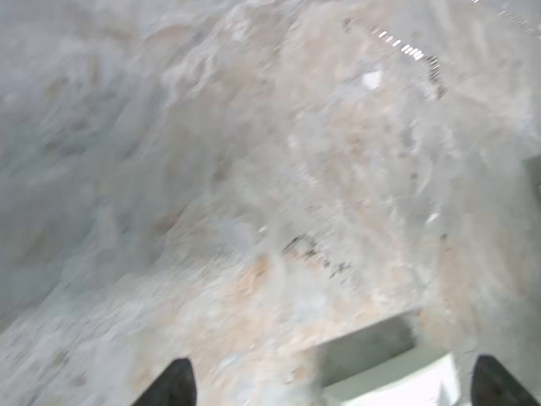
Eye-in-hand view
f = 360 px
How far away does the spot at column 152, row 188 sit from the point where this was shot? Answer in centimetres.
22.3 centimetres
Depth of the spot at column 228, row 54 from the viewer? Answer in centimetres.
24.7 centimetres
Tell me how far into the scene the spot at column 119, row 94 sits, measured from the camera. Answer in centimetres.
22.7 centimetres
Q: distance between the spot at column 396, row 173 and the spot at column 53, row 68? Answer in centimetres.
22.4 centimetres
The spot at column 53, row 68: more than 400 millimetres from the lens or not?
no
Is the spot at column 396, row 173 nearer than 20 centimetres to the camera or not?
no
